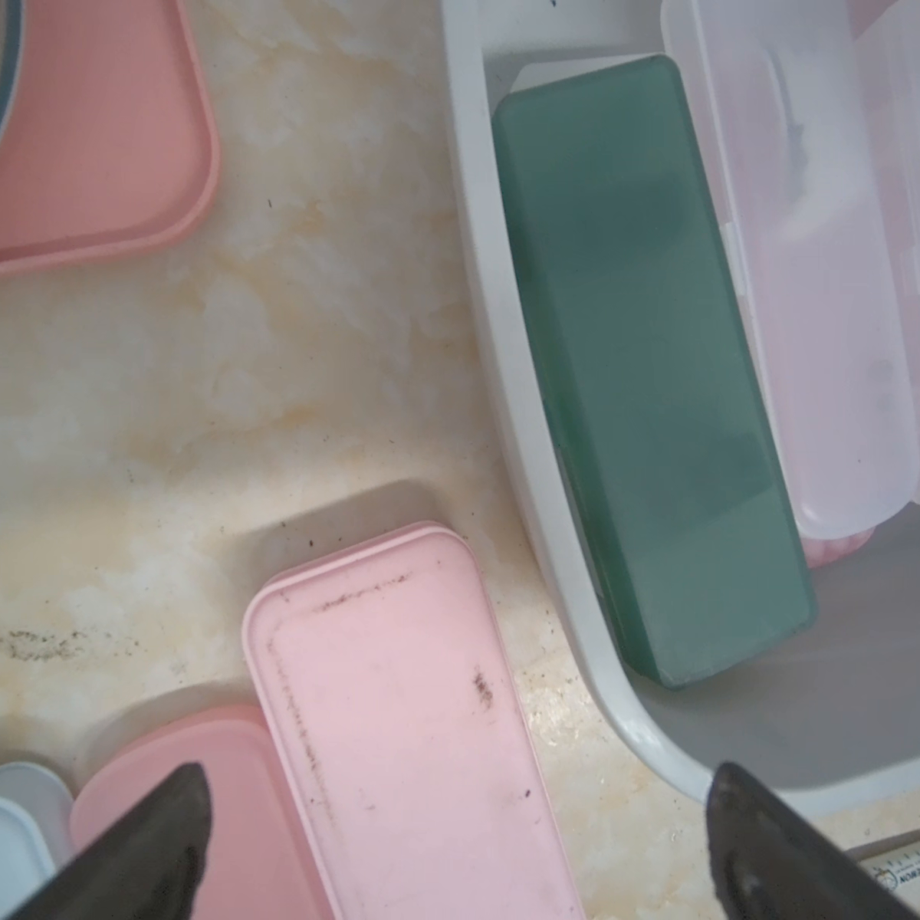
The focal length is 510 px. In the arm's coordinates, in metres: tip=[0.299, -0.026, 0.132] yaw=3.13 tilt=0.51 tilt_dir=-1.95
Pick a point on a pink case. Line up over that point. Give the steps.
Pink case: at (372, 643)
Spot straight below the gripper: (390, 632)
Error right in the picture ≈ -0.007 m
Error up in the picture ≈ -0.003 m
Picture right, in the arm's axes = (cos(yaw), sin(yaw)) = (cos(3.13), sin(3.13)) = (-1.000, 0.012)
Picture up, in the arm's axes = (-sin(yaw), cos(yaw)) = (-0.012, -1.000)
Move = error right × picture right + error up × picture up = -0.007 × (-1.000, 0.012) + (-0.003) × (-0.012, -1.000) = (0.007, 0.003) m
New position = tip + move = (0.299, -0.026) + (0.007, 0.003) = (0.306, -0.023) m
Distance to move = √(0.007² + 0.003²) = 0.008 m
Lined up before the move (within 0.02 m)? 0.008 < 0.02, so yes
